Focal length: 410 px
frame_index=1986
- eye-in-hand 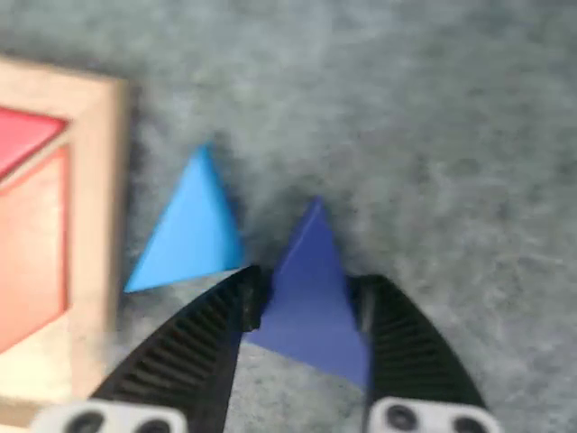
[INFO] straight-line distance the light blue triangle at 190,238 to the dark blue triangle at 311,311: 3.9 cm
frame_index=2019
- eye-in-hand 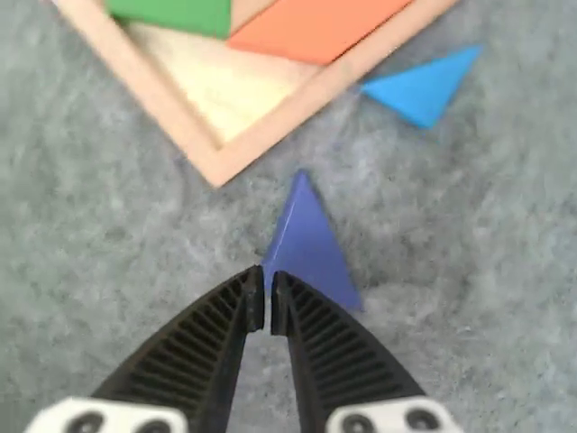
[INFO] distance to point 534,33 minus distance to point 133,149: 2.6 cm
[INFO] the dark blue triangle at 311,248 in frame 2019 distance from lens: 16.0 cm
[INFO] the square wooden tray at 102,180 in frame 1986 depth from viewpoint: 9.8 cm
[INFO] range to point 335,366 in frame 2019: 8.9 cm
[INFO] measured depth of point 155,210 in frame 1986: 11.1 cm
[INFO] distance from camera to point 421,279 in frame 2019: 18.6 cm
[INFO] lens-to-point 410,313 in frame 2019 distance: 19.0 cm
